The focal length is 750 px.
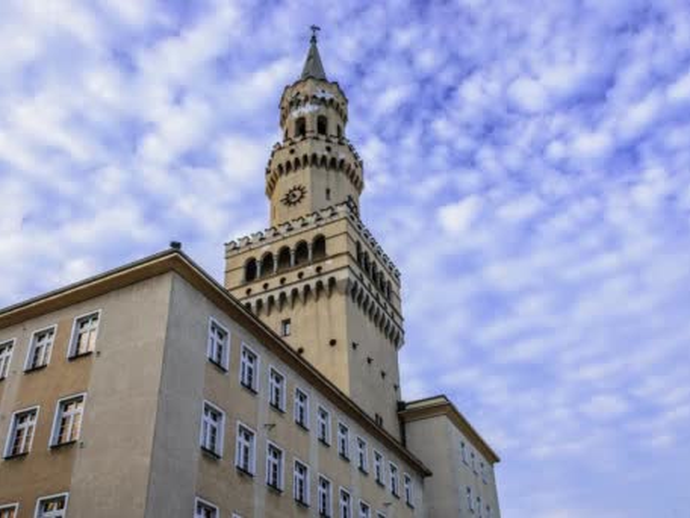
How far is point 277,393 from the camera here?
35987 millimetres

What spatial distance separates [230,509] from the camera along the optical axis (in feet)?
95.6

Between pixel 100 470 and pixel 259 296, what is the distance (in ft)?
111

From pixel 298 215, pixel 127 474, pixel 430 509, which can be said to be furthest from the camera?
pixel 298 215

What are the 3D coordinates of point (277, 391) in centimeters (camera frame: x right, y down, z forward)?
(-327, 642, 3602)

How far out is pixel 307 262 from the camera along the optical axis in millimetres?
59552

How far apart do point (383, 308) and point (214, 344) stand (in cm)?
3219

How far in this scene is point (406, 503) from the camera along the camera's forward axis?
156ft

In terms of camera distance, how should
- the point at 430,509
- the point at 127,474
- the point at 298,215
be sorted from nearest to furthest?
the point at 127,474 < the point at 430,509 < the point at 298,215

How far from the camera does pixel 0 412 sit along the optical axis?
30262 millimetres

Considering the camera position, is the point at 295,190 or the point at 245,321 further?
the point at 295,190

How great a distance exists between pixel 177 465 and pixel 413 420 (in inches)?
1358

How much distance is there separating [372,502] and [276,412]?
37.0 ft

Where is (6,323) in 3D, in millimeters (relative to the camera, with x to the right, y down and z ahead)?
(-15482, 2945, 33493)

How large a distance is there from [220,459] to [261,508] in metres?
3.47

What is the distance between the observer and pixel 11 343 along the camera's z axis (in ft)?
108

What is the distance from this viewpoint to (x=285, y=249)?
6169 cm

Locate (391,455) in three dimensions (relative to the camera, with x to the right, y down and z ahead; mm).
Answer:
(2936, 12517, 47763)

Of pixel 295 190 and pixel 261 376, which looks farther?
pixel 295 190

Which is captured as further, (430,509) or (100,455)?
(430,509)

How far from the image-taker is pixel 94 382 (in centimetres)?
2882

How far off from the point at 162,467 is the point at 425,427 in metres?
34.7

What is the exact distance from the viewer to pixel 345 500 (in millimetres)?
39506
